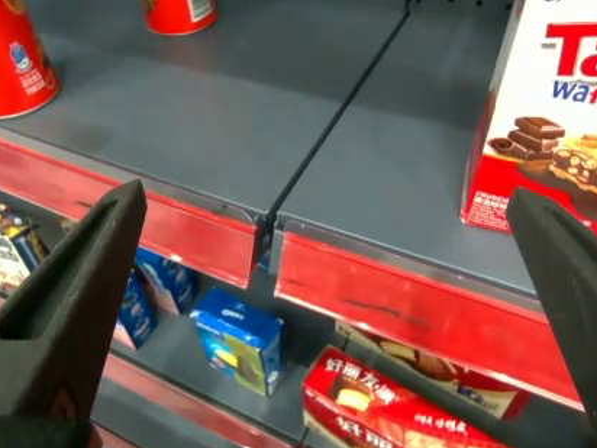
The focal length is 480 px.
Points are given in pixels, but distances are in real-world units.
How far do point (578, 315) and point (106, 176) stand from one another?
292 mm

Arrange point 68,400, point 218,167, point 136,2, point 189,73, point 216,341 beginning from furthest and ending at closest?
1. point 216,341
2. point 136,2
3. point 189,73
4. point 218,167
5. point 68,400

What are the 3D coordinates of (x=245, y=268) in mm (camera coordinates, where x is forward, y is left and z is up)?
(294, 33, -27)

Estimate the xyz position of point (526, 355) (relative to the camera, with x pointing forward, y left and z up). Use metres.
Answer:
(0.239, -0.114, -0.066)

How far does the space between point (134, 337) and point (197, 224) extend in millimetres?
430

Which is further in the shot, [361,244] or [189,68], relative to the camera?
[189,68]

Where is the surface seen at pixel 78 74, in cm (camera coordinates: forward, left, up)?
(39.6, 18.6, 12.6)

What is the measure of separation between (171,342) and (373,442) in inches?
12.84

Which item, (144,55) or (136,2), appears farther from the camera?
(136,2)

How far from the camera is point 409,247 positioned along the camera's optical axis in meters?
0.26

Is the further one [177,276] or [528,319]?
[177,276]

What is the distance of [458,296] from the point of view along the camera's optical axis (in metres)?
0.24

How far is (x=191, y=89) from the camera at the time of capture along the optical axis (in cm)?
37.8

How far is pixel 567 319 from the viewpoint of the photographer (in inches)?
3.83

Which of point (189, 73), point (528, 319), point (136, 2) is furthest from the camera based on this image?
point (136, 2)

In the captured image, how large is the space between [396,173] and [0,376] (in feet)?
0.86

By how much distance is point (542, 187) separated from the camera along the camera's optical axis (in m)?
0.24

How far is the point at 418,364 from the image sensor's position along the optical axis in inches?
24.62

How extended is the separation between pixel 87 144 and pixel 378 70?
0.23m

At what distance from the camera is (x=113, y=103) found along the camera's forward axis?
368mm

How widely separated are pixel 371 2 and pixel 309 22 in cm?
7.4

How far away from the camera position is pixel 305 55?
403 millimetres

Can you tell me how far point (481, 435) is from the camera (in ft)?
1.63
